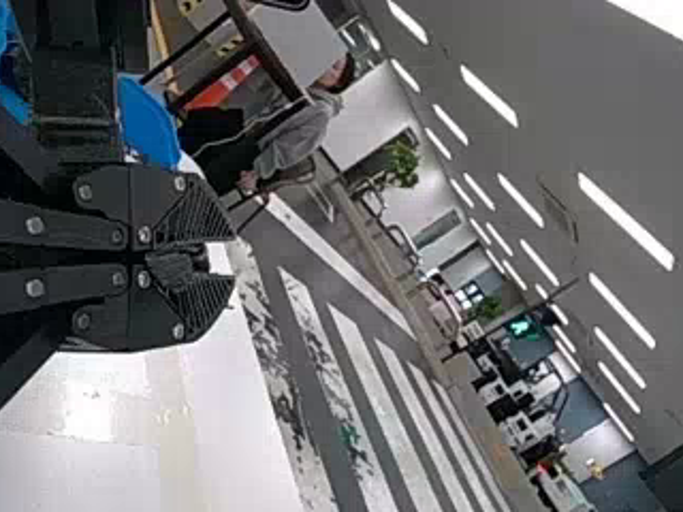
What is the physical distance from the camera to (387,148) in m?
7.006

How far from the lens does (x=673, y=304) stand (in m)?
4.355

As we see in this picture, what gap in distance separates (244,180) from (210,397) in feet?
6.487

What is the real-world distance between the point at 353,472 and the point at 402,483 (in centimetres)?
66.7

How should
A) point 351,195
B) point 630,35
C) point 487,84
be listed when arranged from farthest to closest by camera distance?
point 351,195 > point 487,84 > point 630,35

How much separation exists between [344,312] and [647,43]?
310.9 cm

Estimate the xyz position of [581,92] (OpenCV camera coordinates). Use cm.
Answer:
(198.1, -135.0, 364.5)

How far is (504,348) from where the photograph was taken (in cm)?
863.5

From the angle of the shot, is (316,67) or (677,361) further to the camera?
(677,361)

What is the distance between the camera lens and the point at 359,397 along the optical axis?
10.825 ft

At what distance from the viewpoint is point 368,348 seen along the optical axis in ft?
14.092

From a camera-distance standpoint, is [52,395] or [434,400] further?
[434,400]

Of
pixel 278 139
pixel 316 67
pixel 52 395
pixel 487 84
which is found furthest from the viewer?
pixel 487 84

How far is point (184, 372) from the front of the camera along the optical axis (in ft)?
1.667

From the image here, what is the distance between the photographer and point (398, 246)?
24.775ft

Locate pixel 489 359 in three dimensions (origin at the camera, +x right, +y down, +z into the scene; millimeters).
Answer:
(2840, 1980, 8648)

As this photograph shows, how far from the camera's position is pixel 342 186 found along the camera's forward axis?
284.83 inches

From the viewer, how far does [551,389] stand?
9.130 m

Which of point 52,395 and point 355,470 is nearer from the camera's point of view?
point 52,395

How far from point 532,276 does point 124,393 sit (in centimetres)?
794.5

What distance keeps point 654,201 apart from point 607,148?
59.3 cm

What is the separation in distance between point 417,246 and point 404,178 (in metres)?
1.163

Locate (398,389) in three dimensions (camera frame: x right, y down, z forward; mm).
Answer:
(534, 1245, 4299)
